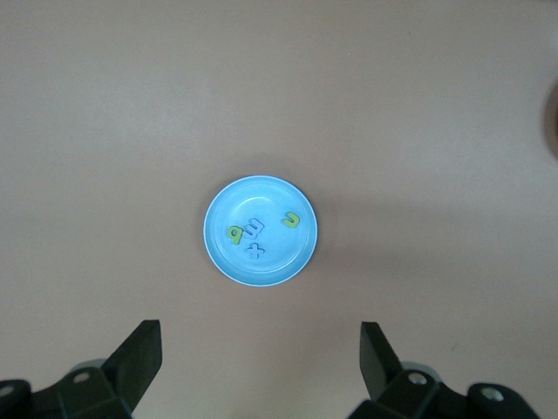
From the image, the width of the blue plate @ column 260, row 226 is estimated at 19.9 centimetres.
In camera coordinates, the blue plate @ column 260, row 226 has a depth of 61.4 centimetres.
